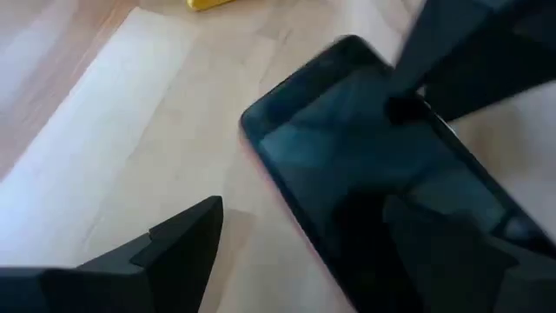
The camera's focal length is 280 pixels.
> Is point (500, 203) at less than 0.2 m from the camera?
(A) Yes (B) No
A
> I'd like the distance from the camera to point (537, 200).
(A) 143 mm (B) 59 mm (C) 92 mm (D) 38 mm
A
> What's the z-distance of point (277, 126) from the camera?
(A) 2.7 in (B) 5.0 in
B
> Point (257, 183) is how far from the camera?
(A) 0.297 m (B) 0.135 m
B
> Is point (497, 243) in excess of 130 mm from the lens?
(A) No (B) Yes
A
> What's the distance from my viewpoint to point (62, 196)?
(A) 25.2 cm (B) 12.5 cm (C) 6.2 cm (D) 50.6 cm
B
